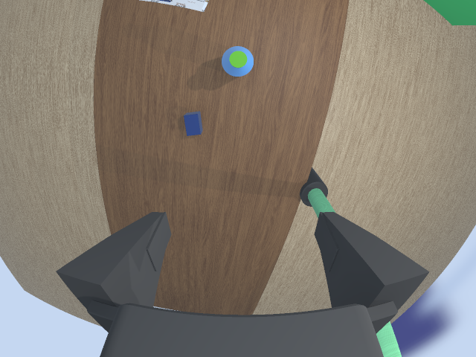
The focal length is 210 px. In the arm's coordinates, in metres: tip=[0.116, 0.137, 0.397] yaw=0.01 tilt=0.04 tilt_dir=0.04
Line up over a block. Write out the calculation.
Block: pixel (193, 123)
Spot straight below the gripper: (235, 106)
Error right in the image ~ -0.104 m
Error up in the image ~ -0.034 m
Image right, in the arm's axes = (cos(yaw), sin(yaw)) = (cos(0.01), sin(0.01)) = (1.000, 0.010)
Image up, in the arm's axes = (-sin(yaw), cos(yaw)) = (-0.010, 1.000)
Move = error right * image right + error up * image up = -0.104 * (1.000, 0.010) + (-0.034) * (-0.010, 1.000) = (-0.104, -0.035) m
New position = tip + move = (0.116, 0.137) + (-0.104, -0.035) = (0.012, 0.102) m
Distance to move = sqrt((-0.104)**2 + (-0.035)**2) = 0.110 m
Lined up already (within 0.02 m)? 0.110 >= 0.02, so no
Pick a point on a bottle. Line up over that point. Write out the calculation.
Bottle: pixel (237, 61)
Spot straight below the gripper: (235, 106)
Error right in the image ~ 0.004 m
Error up in the image ~ 0.104 m
Image right, in the arm's axes = (cos(yaw), sin(yaw)) = (cos(0.01), sin(0.01)) = (1.000, 0.010)
Image up, in the arm's axes = (-sin(yaw), cos(yaw)) = (-0.010, 1.000)
Move = error right * image right + error up * image up = 0.004 * (1.000, 0.010) + 0.104 * (-0.010, 1.000) = (0.003, 0.104) m
New position = tip + move = (0.116, 0.137) + (0.003, 0.104) = (0.119, 0.241) m
Distance to move = sqrt(0.003**2 + 0.104**2) = 0.104 m
Lined up already (within 0.02 m)? 0.104 >= 0.02, so no
